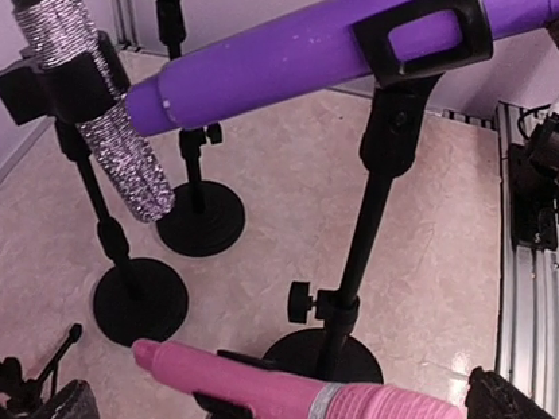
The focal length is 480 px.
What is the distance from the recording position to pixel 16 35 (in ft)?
1.978

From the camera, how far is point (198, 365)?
28.1cm

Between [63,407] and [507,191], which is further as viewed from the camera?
[507,191]

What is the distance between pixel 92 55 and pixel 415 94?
18.1 cm

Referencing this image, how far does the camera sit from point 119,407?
0.445 meters

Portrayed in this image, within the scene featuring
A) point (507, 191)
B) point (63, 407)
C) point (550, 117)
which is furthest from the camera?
point (507, 191)

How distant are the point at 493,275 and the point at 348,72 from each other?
482mm

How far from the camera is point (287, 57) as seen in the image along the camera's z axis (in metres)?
0.164

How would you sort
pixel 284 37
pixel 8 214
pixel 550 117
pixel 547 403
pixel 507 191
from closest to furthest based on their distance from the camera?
pixel 284 37
pixel 547 403
pixel 550 117
pixel 8 214
pixel 507 191

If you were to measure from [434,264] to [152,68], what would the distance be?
1.895ft

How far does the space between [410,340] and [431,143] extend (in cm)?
33.2

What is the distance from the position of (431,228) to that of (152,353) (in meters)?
0.416

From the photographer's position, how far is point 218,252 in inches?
22.43

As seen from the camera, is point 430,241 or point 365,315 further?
point 430,241

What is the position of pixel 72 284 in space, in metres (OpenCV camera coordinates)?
(-0.247, 0.093, 0.530)

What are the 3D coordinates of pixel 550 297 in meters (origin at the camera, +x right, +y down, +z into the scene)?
(0.343, 0.117, 0.534)

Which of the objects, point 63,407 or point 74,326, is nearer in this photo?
point 63,407

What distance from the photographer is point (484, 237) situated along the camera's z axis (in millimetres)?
594

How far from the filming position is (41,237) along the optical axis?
569 mm

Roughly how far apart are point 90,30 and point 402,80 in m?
0.188

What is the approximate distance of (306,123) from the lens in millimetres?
723

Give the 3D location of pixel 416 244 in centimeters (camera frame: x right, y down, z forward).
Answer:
(17.4, 4.6, 58.7)

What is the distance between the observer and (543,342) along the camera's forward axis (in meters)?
0.495
